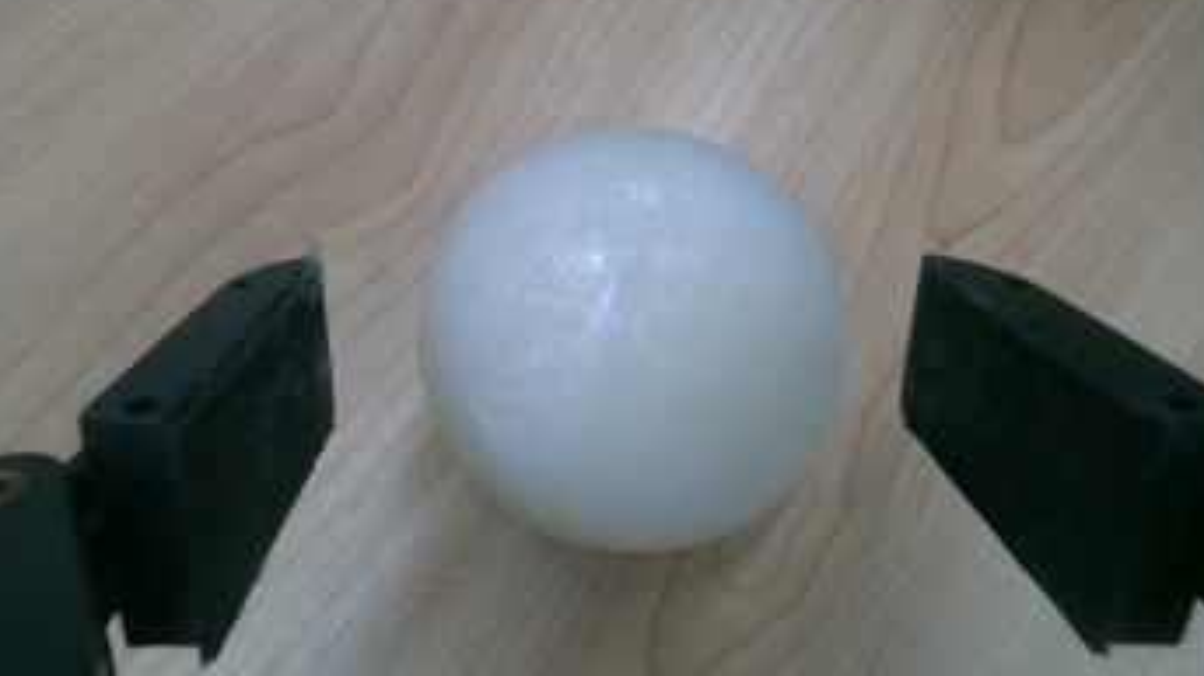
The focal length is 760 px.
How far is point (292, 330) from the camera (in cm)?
8.6
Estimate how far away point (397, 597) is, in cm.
13.0
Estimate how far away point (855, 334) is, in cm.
14.3
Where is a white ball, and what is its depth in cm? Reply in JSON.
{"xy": [631, 345], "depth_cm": 10.5}
